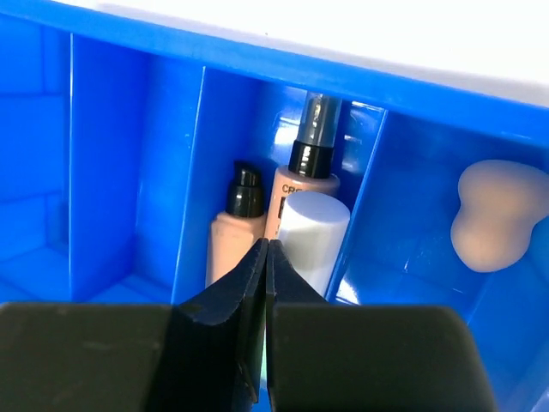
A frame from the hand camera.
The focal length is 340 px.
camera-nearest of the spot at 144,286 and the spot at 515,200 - The spot at 515,200.
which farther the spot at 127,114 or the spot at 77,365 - The spot at 127,114.
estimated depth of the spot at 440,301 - 0.198 m.
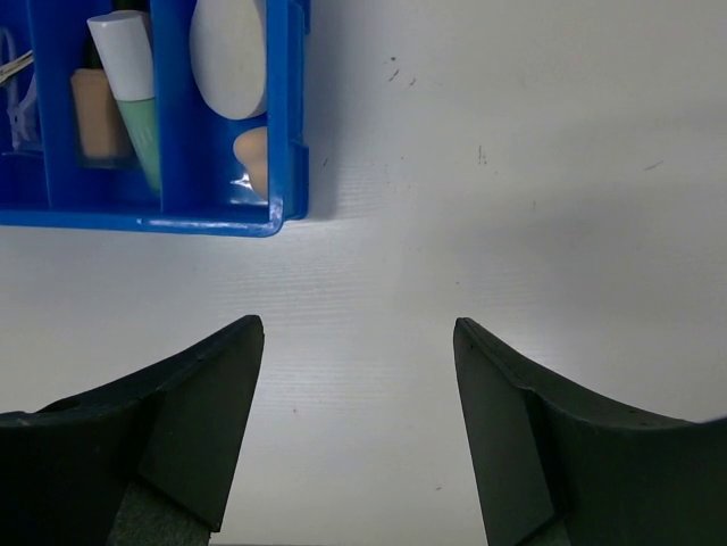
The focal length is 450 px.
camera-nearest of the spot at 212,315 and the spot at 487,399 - The spot at 487,399.
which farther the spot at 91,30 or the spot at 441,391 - The spot at 441,391.
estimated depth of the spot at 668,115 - 0.310 m.
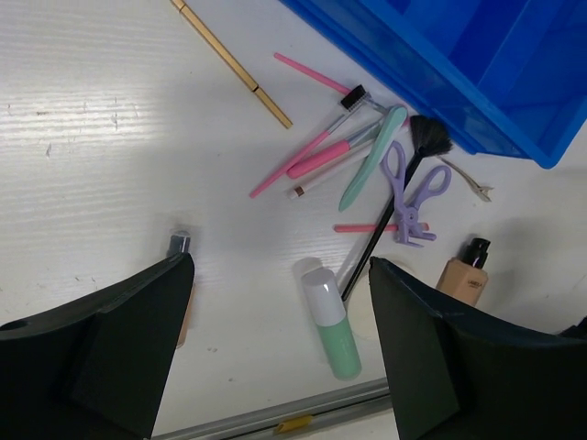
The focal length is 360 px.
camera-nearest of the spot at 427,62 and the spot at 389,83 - The spot at 427,62.
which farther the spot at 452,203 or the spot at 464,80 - The spot at 452,203.
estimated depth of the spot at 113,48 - 0.247 m.
